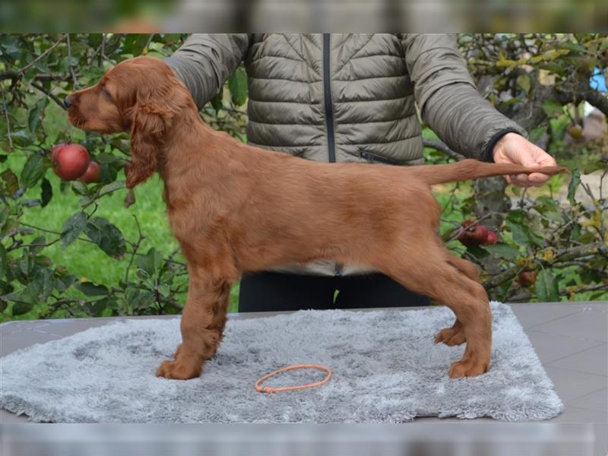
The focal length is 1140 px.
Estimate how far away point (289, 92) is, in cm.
203.9
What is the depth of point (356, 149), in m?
2.045
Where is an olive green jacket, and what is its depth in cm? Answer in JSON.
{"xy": [348, 97], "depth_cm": 202.8}
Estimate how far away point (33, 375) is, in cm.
183.0
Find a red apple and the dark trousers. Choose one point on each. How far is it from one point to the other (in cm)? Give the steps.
Red apple: pixel (71, 162), depth: about 201.9 cm
Dark trousers: pixel (322, 292), depth: about 225.5 cm
Difference in the image plane: about 50.9 cm
Depth difference = 225.5 - 201.9 = 23.6 cm
Distance = sqrt(difference in the image plane^2 + depth difference^2) = sqrt(50.9^2 + 23.6^2) = 56.1 cm
